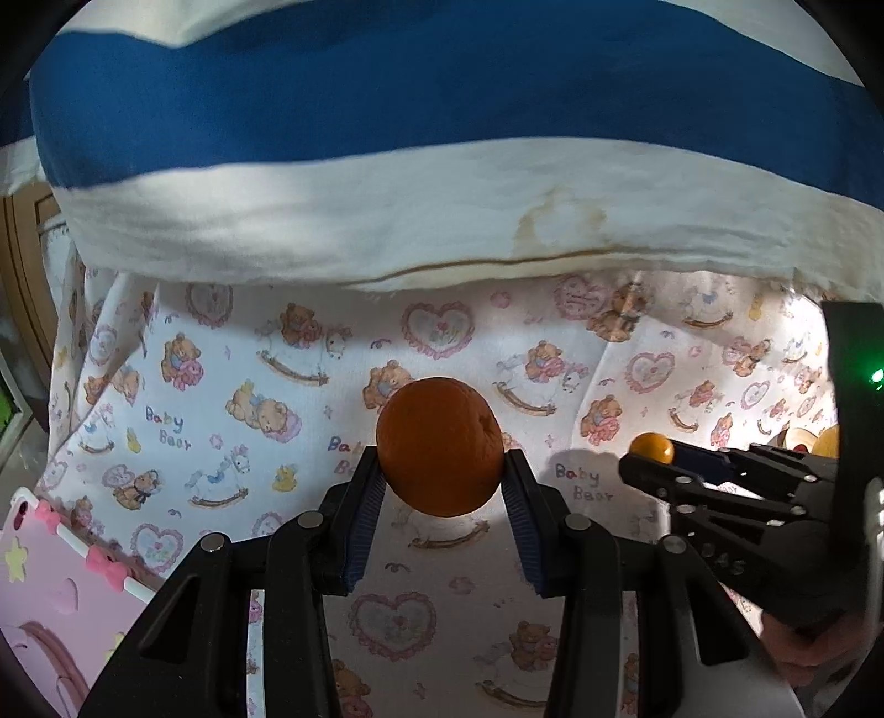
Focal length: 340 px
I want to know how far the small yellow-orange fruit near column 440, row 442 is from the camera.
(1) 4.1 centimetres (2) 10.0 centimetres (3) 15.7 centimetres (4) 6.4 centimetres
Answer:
2
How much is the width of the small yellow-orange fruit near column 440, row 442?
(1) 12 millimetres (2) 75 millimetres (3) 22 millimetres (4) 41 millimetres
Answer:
4
